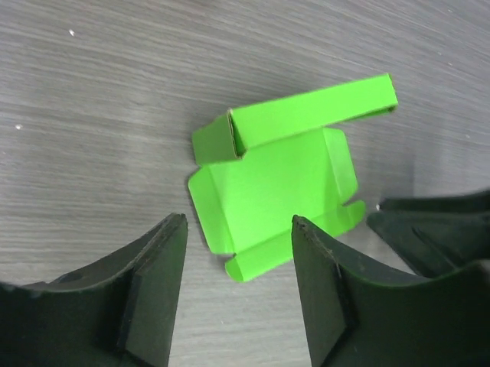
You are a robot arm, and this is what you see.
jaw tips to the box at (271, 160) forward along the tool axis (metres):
0.100
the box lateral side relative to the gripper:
right
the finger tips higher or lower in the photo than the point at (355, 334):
higher
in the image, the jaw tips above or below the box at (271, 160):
below
